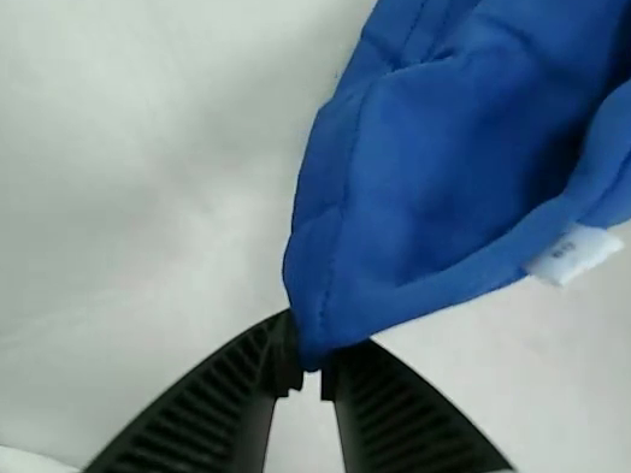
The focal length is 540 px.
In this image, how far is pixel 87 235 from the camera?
20.4 centimetres

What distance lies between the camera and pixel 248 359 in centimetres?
11.3

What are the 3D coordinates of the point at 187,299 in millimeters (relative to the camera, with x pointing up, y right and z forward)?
(-24, -49, 208)

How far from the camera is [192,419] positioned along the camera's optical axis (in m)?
0.09

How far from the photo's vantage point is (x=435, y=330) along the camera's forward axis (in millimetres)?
203

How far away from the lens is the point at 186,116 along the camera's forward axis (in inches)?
7.31

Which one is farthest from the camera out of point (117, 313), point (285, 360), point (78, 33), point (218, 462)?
point (117, 313)

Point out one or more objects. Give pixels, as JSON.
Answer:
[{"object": "small white label", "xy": [572, 256]}]

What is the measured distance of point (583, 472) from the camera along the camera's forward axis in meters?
0.22

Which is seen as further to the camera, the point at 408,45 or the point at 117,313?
the point at 117,313

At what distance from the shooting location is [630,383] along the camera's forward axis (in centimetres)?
20.3

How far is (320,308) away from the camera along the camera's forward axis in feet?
0.40

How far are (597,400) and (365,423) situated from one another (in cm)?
15.2

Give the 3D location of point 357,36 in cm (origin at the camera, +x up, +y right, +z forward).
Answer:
(6.3, 1.3, 17.2)

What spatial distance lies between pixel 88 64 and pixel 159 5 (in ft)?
0.10

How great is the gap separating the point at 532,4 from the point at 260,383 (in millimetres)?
119

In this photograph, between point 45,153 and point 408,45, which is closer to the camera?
point 408,45
